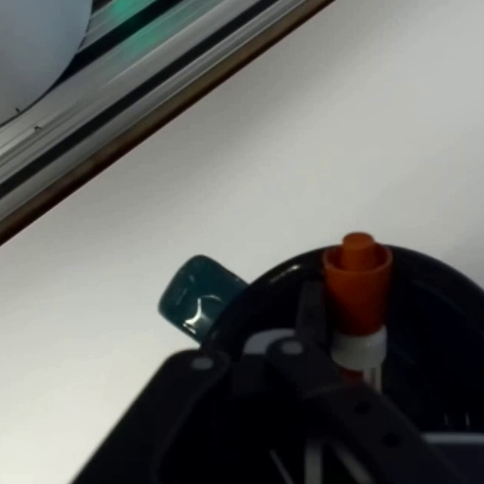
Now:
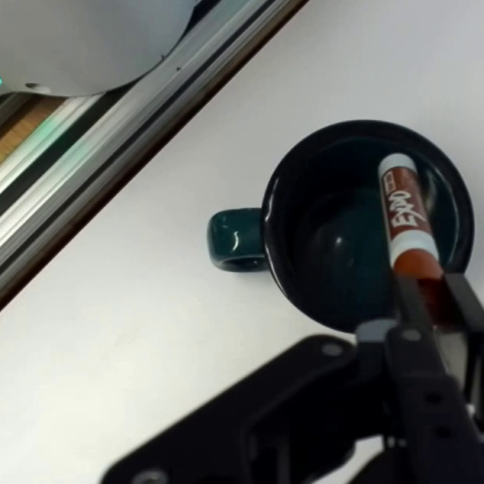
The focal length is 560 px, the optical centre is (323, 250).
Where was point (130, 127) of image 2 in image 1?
out of view
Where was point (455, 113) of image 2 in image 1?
[423, 221]
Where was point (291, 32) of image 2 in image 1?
[219, 98]
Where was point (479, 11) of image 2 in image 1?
[469, 93]
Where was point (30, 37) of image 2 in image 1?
out of view
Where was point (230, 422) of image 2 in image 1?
on the gripper
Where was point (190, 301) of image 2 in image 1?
[5, 450]
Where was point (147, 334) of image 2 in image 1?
out of view
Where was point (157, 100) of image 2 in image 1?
[5, 165]
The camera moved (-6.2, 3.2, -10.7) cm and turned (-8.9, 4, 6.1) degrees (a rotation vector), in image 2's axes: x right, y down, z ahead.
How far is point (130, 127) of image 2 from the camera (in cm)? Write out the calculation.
In image 1: out of view, so can't triangulate
Depth by eye ≈ 33.4 cm
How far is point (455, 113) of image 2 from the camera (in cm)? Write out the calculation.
In image 1: (423, 221)
Lens distortion: small
Corrected for the turn = (423, 221) rotated by (8.9, -4, -6.1) degrees = (376, 125)
Shift in x = 376 - 455 = -79 px
Pixels from centre = 376 - 323 = 53 px
Depth = (focal length * move right - pixels from centre * move ahead) / shift = (560 * (-6.2) - 53 * (-10.7)) / (-79) = (-3472 - (-567.1)) / (-79) = -2904.9 / (-79) = 36.8 cm
